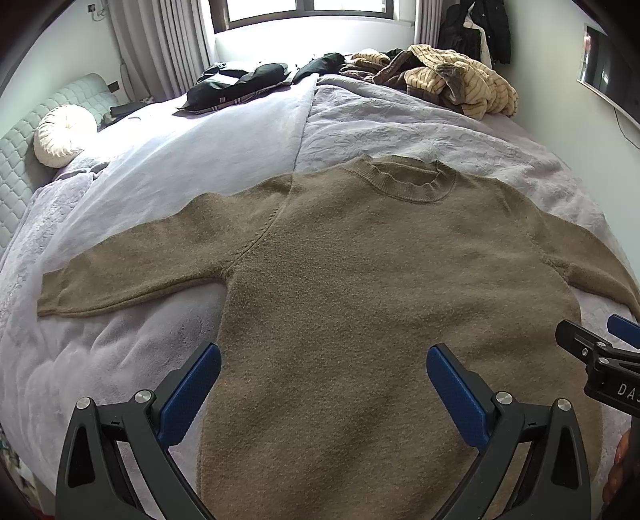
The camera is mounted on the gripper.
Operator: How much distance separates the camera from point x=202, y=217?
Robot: 27.0 centimetres
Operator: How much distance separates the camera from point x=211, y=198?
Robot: 28.6 centimetres
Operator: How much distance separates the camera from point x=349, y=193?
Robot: 28.4 centimetres
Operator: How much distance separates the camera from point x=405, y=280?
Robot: 22.0 centimetres
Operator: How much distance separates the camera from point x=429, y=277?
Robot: 22.0 centimetres
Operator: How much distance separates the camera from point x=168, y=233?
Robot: 26.3 centimetres
